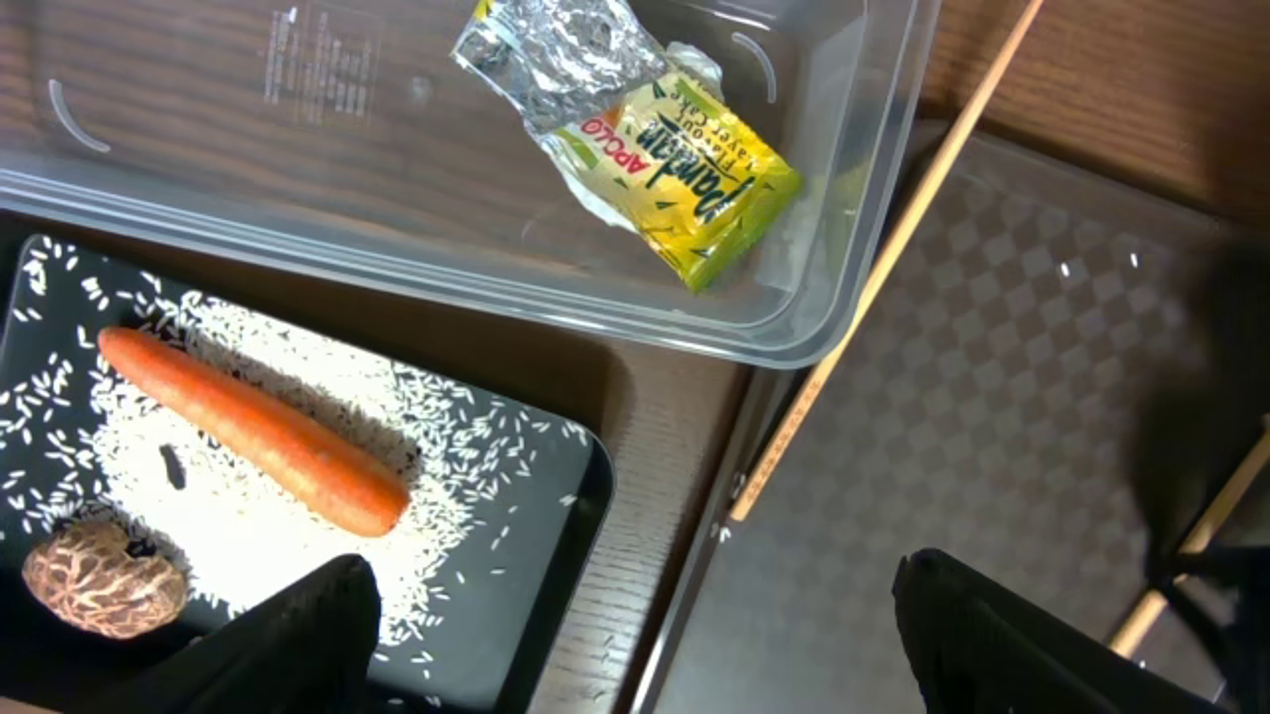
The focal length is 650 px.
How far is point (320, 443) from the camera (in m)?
0.260
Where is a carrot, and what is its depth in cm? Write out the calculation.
Pixel: (324, 469)
Edges: (108, 327), (395, 518)
Span in the image = sqrt((395 - 108)^2 + (518 - 327)^2) = 345 px
Actual span ≈ 13.8 cm
Distance from the camera = focal length * actual span / span in the image = 650 * 13.8 / 345 = 26.0 cm
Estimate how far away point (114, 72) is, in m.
0.252
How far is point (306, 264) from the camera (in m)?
0.175
